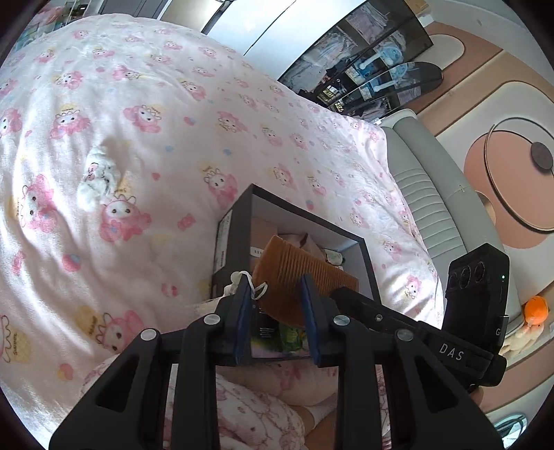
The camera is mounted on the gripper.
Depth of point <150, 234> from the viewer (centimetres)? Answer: 26.0 cm.
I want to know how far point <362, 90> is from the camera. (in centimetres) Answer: 168.4 cm.
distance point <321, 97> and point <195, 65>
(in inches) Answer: 63.4 in.
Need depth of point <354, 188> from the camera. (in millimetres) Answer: 800 mm.
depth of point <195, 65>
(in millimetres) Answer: 539 mm.
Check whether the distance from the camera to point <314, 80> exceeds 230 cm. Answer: No.
